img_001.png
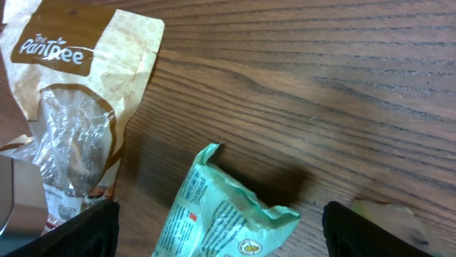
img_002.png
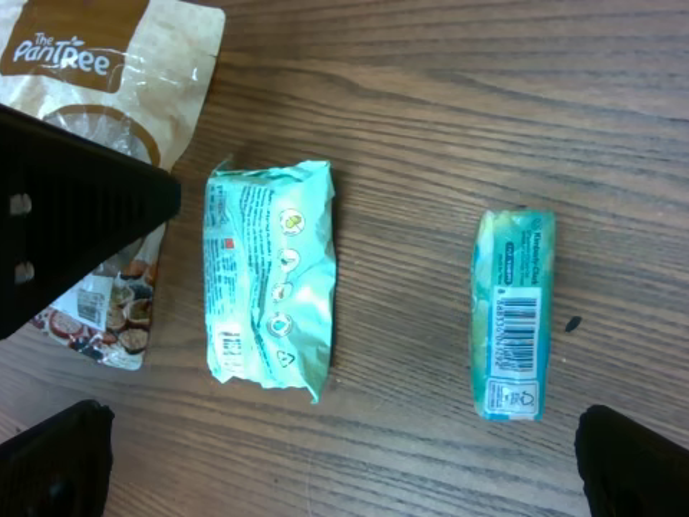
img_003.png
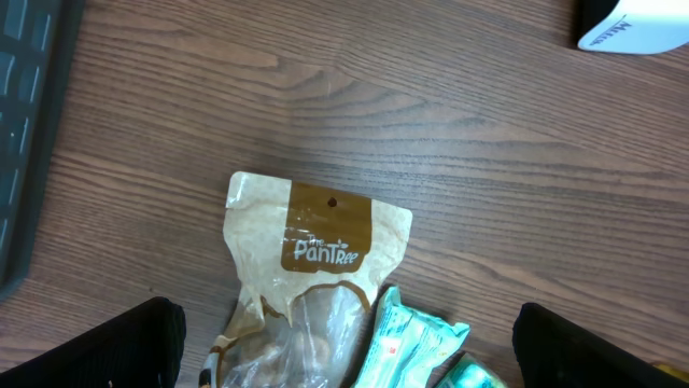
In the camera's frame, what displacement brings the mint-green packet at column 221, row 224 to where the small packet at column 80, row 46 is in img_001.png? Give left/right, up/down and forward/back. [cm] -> 11.0 centimeters left; 11.5 centimeters up; 5.0 centimeters forward
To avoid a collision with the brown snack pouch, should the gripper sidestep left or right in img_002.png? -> right
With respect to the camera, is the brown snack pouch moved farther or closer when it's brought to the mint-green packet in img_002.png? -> closer
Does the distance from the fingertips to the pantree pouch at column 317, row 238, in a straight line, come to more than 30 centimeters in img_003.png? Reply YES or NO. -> NO
